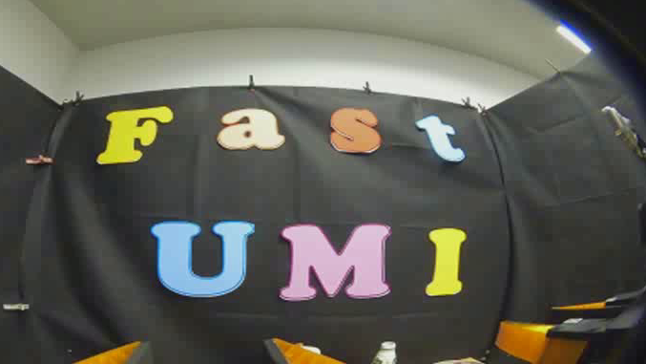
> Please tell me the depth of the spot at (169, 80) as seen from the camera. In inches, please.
34.8 in.
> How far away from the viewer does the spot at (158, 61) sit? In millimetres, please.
905 mm.
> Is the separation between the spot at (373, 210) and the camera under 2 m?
Yes.
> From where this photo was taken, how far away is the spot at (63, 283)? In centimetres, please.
57.2 cm.
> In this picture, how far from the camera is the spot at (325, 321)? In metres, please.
0.666 m.
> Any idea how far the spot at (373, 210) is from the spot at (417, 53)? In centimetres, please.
83.5 cm.
